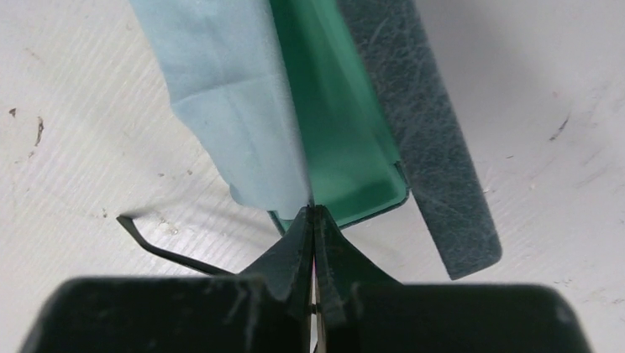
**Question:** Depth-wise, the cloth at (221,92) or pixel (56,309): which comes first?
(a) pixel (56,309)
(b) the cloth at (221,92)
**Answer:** (a) pixel (56,309)

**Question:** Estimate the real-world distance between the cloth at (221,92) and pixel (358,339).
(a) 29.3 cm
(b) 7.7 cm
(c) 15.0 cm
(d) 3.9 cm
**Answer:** (c) 15.0 cm

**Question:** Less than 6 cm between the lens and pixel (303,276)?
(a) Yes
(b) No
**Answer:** (b) No

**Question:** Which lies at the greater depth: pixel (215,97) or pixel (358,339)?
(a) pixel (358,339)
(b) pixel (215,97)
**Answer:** (b) pixel (215,97)

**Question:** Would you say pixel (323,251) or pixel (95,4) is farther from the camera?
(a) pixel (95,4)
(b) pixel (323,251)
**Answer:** (a) pixel (95,4)

